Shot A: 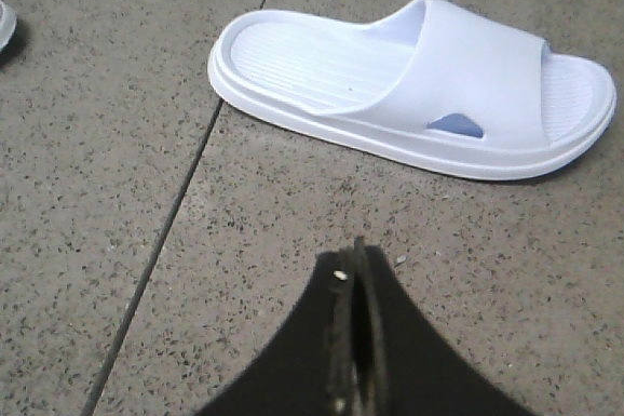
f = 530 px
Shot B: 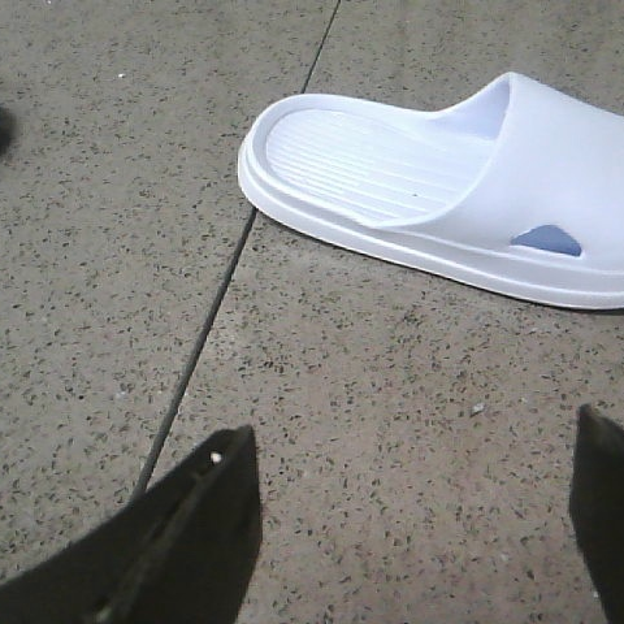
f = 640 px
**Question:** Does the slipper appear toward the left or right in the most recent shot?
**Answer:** Right

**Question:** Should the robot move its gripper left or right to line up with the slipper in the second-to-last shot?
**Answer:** Right

